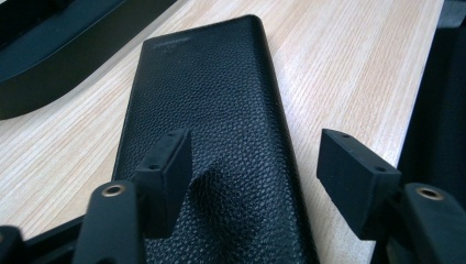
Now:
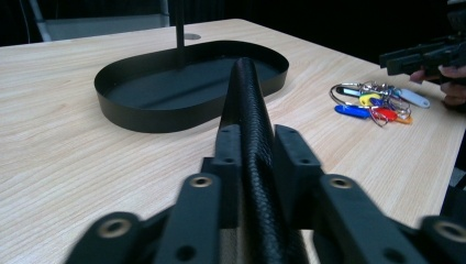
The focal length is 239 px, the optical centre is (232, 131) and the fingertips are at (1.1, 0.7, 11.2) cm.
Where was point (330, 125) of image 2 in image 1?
[262, 8]
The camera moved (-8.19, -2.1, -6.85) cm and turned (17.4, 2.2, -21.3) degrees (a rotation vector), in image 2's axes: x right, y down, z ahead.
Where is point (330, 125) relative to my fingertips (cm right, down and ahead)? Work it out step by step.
Match in image 1: (262, 8)
Lens distortion: small
Corrected for the turn = (262, 8) rotated by (-17.4, -2.2, 21.3) degrees = (276, 104)
Parallax in x = 276 - 330 = -54 px
Pixels from centre = 276 - 232 = 44 px
Depth = (focal length × move right - pixels from centre × move ahead) / parallax = (239 × (-8.19) - 44 × (-6.85)) / (-54) = (-1957.41 - (-301.4)) / (-54) = -1656.01 / (-54) = 30.7 cm
Right of the camera = (x - centre x) × depth / focal length = (330 - 232) × 30.7 / 239 = 12.6 cm
Down from the camera = (y - centre y) × depth / focal length = (125 - 131) × 30.7 / 239 = -0.8 cm
Offset = (right, down, depth) - fingertips = (12.6, -0.8, 30.7) - (1.1, 0.7, 11.2) = (11.5, -1.5, 19.5) cm
Would the fingertips close on that exact spot? no
